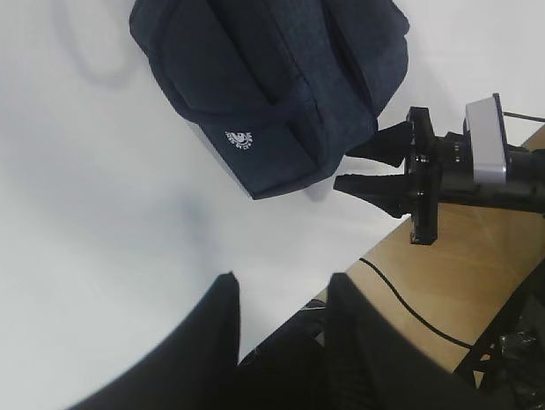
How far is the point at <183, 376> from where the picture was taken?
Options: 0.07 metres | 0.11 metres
0.07 metres
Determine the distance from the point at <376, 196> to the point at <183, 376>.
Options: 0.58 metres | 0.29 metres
0.29 metres
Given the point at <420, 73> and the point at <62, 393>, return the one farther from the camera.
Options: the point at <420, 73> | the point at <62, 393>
the point at <420, 73>
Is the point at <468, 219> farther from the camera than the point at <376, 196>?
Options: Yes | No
Yes
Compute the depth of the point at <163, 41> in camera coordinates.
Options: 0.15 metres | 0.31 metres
0.31 metres
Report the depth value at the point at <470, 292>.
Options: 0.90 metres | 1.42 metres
1.42 metres
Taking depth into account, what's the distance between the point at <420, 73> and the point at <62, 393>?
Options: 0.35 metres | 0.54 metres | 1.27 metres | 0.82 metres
0.54 metres
